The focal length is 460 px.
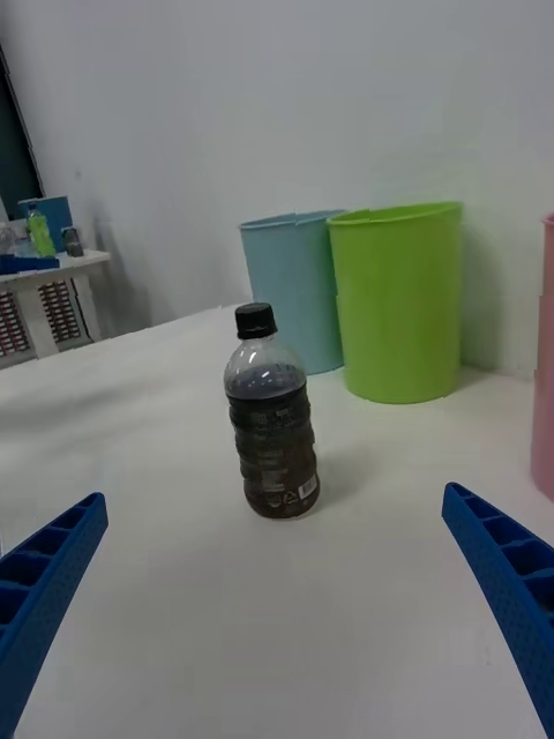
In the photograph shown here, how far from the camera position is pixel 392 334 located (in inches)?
20.96

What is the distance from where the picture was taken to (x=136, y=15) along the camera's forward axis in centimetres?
110.5

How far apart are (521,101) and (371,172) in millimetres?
227

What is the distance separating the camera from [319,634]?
0.956 feet

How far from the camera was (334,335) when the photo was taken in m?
0.667

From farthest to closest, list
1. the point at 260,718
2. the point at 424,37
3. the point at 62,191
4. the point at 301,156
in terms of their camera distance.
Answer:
the point at 62,191 > the point at 301,156 > the point at 424,37 > the point at 260,718

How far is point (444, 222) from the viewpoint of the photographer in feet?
1.573

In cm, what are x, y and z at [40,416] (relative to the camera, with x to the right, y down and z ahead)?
(-34.6, 6.5, 67.6)

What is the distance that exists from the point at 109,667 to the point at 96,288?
2428mm

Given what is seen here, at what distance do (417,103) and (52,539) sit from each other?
2.124ft

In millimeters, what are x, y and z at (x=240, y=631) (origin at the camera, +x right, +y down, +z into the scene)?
(-21, 173, 302)

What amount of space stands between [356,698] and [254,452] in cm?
17.9

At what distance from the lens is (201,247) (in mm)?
1239

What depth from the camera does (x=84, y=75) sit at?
154.2 centimetres

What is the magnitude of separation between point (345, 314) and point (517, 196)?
9.27 inches

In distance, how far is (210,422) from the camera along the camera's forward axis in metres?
0.587

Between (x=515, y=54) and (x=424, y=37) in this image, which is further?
(x=424, y=37)

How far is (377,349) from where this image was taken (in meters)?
0.549

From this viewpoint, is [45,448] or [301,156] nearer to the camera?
[45,448]

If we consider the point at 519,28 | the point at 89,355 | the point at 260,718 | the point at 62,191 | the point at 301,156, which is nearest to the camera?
the point at 260,718

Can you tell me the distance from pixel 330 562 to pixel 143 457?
0.271 m

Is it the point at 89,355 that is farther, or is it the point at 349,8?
the point at 89,355

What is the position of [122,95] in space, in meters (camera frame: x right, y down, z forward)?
(-0.445, -0.829, 1.338)
